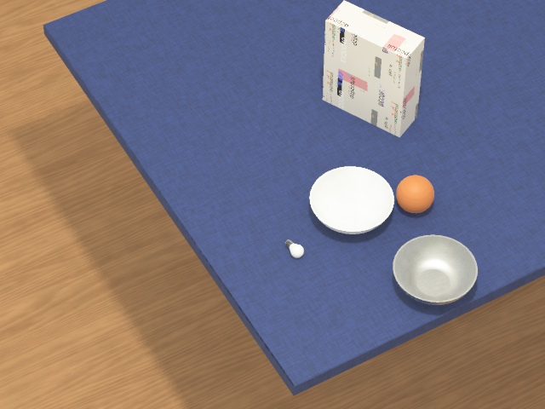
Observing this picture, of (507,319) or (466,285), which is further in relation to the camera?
(507,319)

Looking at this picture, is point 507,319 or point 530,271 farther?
point 507,319

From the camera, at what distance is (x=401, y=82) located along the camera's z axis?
3.24 meters

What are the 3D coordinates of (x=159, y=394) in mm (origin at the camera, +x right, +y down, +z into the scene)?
(-229, 384, 3729)

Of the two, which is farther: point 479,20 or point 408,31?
point 479,20

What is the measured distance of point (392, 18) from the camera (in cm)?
353.9

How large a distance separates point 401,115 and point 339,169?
0.16 metres

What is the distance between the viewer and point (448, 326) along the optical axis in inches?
151.11

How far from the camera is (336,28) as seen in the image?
324.0 centimetres

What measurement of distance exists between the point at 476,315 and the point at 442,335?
90 millimetres

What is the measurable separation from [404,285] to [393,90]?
37.2cm

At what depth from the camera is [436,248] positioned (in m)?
3.15

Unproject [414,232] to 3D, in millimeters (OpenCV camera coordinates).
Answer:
(247, 48, 3207)

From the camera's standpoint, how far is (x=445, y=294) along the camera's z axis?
3116mm

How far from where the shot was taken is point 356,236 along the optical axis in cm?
320.0

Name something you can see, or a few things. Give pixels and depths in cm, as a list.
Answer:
- bulb (295, 249): 315.4 cm
- ball (415, 193): 318.4 cm

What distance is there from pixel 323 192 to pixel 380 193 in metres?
0.10

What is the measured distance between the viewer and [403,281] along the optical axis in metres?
3.12
